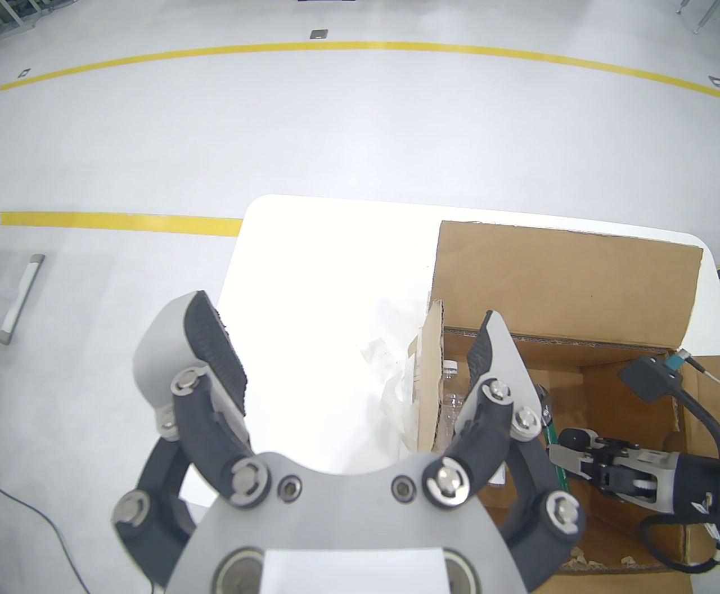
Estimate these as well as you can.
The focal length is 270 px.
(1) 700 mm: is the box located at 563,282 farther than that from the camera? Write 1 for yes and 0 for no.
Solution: 0
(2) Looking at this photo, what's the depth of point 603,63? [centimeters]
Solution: 151.8 cm.
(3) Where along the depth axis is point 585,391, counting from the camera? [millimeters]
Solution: 421 mm.
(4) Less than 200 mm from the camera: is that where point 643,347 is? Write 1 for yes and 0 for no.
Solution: 0
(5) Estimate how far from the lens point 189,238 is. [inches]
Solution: 49.9 in.
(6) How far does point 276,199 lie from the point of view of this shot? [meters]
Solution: 0.580 m.
